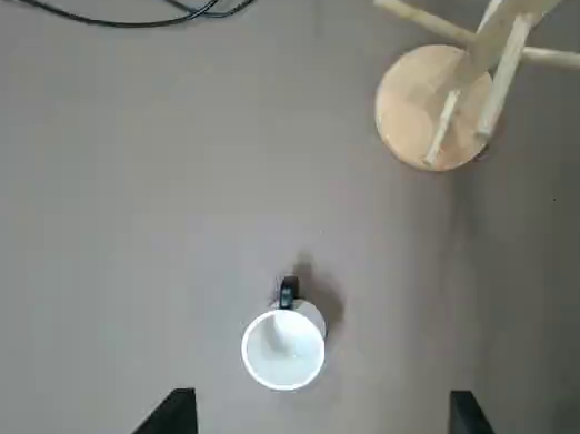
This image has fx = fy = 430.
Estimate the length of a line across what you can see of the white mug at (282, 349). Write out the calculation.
Physical span ≈ 11.4 cm
Opposite edges: (258, 381), (316, 307)
Span in the image = √((316 - 258)² + (381 - 307)²) = 94 px
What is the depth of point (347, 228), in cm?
56.3
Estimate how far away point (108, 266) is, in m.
0.575
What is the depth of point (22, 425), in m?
0.608
